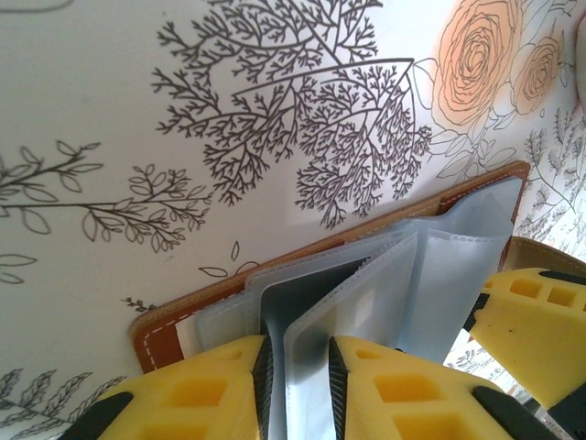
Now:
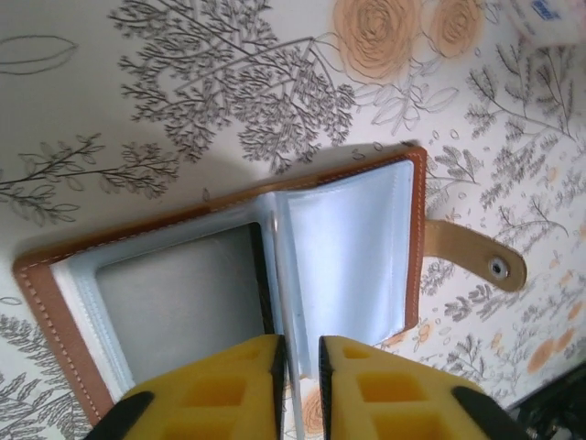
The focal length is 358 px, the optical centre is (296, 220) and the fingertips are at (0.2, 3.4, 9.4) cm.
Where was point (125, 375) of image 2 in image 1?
out of view
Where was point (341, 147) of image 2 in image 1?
[401, 201]
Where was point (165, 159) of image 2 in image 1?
[192, 196]
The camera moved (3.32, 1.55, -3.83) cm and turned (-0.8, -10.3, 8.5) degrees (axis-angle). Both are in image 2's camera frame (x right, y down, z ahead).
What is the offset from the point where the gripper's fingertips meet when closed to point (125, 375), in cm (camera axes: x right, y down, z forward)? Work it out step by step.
Same point in image 1: out of view, so can't triangulate
Depth by eye ≈ 12.5 cm
Right of the camera = (x − centre x) × depth / focal length = (125 − 296) × 12.5 / 358 = -6.0 cm
Down from the camera = (y − centre y) × depth / focal length = (375 − 220) × 12.5 / 358 = 5.4 cm
From the fingertips = (right, down, depth) − fingertips = (-6.0, 5.4, 12.5) − (0.2, 3.4, 9.4) = (-6.2, 2.0, 3.1) cm
Between the fingers? no
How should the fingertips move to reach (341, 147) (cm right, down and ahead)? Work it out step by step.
Same point in image 1: (401, 201)
Lens distortion: small
Corrected for the turn = (401, 201) rotated by (0.8, 10.3, -8.5) degrees = (471, 173)
Disparity in x = 471 − 341 = 130 px
Pixels from centre = 471 − 296 = 175 px
Depth = (focal length × move right − pixels from centre × move ahead) / disparity = (358 × 3.32 − 175 × (-3.83)) / 130 = (1188.56 − (-670.25)) / 130 = 1858.81 / 130 = 14.3 cm
Right of the camera = (x − centre x) × depth / focal length = (341 − 296) × 14.3 / 358 = 1.8 cm
Down from the camera = (y − centre y) × depth / focal length = (147 − 220) × 14.3 / 358 = -2.9 cm
From the fingertips = (right, down, depth) − fingertips = (1.8, -2.9, 14.3) − (0.2, 3.4, 9.4) = (1.6, -6.3, 4.9) cm
Between the fingers? no
